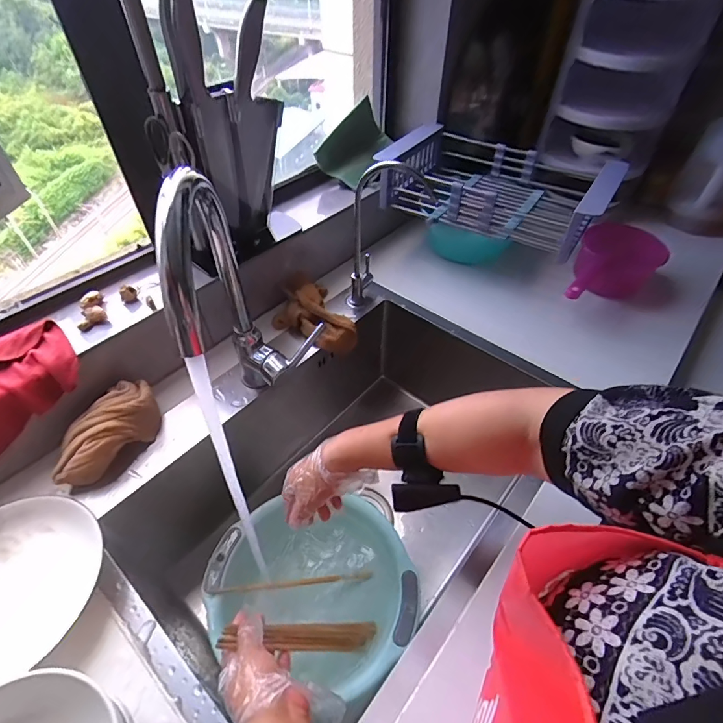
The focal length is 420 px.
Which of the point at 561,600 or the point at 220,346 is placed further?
the point at 220,346

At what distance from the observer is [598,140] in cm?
84.2

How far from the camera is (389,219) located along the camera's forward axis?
2.644 ft

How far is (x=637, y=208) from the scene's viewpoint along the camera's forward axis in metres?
0.92

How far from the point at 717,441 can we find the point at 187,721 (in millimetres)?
465

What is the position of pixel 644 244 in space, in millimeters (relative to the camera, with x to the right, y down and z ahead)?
(493, -204, 728)

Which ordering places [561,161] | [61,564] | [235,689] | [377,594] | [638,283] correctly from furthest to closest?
[561,161]
[638,283]
[377,594]
[61,564]
[235,689]

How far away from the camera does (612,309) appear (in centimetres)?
78.1

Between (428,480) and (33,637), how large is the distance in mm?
400

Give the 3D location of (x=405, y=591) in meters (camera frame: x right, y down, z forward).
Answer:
(0.059, 0.304, 0.552)

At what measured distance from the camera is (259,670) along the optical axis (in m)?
0.38

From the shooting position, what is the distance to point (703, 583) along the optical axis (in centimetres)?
21.7

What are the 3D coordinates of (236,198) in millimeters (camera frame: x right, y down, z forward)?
(-184, -241, 615)

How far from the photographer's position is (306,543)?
650 millimetres

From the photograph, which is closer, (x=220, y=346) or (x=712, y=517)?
(x=712, y=517)

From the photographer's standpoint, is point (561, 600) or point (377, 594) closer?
point (561, 600)

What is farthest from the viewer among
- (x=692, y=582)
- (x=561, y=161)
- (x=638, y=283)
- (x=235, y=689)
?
(x=561, y=161)

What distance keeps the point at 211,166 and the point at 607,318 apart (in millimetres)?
735

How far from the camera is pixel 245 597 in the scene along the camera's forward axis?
0.56 meters

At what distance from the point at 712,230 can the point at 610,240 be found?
369 millimetres

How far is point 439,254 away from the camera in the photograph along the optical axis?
832 mm

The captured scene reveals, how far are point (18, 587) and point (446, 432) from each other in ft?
1.51

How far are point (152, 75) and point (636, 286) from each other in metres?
0.80
